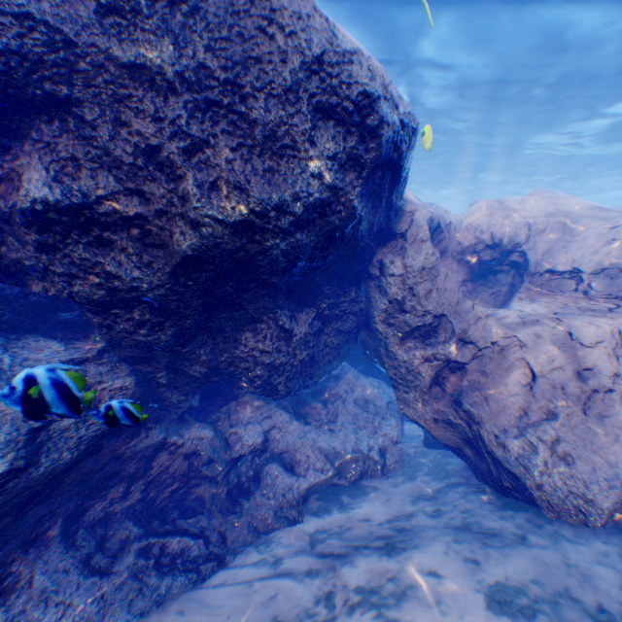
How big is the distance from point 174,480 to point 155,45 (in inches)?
226

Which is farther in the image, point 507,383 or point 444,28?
point 444,28

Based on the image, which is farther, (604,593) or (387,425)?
(387,425)

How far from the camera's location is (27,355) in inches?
145

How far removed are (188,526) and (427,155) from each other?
24.6m

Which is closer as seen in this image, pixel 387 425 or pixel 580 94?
pixel 387 425

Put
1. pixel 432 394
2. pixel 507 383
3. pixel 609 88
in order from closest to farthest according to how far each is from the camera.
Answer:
pixel 507 383, pixel 432 394, pixel 609 88

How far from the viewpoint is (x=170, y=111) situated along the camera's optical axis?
3.01m

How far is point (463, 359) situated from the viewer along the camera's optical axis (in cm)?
523

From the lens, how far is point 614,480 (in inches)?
155

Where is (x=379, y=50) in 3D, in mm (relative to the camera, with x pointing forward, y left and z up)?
(11852, -2611, 9944)

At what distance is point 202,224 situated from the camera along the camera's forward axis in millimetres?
3291

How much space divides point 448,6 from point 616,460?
12638mm

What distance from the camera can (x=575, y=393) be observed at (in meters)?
4.39

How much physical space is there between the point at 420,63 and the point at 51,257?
14.9m

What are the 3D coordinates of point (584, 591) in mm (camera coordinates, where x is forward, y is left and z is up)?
(2895, -2546, -2610)

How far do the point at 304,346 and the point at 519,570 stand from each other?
374 centimetres

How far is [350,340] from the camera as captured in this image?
6773mm

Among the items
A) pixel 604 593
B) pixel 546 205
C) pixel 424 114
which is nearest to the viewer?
pixel 604 593

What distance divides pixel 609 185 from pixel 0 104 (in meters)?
34.4

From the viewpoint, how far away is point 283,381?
5.34 metres

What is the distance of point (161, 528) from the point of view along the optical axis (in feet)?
14.8

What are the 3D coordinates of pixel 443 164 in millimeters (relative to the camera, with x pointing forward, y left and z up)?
(23422, -9991, 11016)
